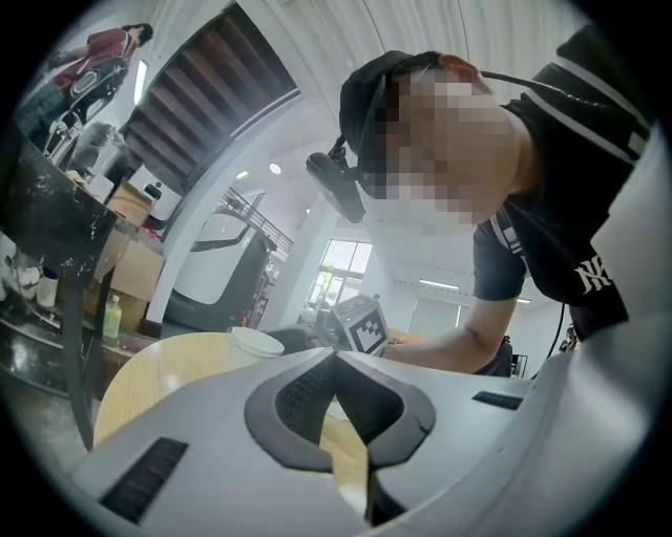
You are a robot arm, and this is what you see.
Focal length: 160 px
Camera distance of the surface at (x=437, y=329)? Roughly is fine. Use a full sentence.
Along the camera's viewing axis, the surface at (x=437, y=329) is 4.9 meters out.

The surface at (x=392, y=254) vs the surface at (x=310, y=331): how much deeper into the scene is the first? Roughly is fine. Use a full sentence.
The depth gap between the surface at (x=310, y=331) and the farther surface at (x=392, y=254) is 4.0 meters.

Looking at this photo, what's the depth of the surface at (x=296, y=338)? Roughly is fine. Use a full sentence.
The distance between the lens and the surface at (x=296, y=338) is 0.2 meters.

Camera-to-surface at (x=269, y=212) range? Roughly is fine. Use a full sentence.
The surface at (x=269, y=212) appears at a camera distance of 7.0 meters.

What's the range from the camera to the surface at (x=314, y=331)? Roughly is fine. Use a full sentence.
Seen from the camera, the surface at (x=314, y=331) lies at a depth of 0.2 meters.

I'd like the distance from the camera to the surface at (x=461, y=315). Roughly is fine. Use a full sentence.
The camera is separated from the surface at (x=461, y=315) by 4.8 meters.

